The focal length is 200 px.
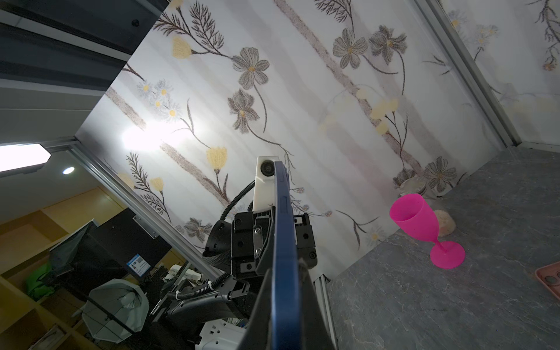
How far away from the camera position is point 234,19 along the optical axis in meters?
0.568

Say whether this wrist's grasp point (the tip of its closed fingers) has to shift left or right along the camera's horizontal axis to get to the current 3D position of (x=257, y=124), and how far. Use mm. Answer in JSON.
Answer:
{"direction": "left", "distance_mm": 94}

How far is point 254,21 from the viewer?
568mm

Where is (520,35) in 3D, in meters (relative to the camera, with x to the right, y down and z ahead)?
(0.502, -0.267, 0.423)

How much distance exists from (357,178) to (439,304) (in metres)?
0.358

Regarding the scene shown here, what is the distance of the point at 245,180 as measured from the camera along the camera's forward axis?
2.254 feet

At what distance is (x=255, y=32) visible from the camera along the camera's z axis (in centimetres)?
57.5

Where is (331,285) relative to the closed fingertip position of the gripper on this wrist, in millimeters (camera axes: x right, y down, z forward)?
(155, 336, 603)

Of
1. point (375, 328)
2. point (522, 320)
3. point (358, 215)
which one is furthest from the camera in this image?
point (358, 215)

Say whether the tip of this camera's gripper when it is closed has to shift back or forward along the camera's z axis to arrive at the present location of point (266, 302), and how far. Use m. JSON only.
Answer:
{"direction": "back", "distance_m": 0.024}

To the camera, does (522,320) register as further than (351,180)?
No

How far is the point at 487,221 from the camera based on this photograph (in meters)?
0.481

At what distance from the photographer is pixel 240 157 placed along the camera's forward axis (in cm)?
66.8

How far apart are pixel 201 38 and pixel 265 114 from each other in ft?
0.906

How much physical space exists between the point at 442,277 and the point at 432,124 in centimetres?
41.0

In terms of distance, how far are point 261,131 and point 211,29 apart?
307mm

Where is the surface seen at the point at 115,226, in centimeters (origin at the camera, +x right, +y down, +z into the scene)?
(-64.0, 20.3, 73.6)

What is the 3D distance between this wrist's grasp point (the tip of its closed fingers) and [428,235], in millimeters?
495

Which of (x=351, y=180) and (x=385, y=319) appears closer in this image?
(x=385, y=319)

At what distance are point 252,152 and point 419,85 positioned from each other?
0.547m

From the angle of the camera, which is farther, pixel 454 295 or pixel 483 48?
pixel 483 48

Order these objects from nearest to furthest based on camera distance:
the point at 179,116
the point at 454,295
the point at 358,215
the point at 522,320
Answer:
the point at 522,320
the point at 454,295
the point at 179,116
the point at 358,215

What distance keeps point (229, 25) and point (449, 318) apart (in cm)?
85.7

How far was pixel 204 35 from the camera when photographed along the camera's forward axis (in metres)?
0.580

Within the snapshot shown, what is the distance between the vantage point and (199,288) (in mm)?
393

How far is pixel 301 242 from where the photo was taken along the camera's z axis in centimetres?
24.0

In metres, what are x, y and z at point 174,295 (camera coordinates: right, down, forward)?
(-0.238, 0.251, 0.416)
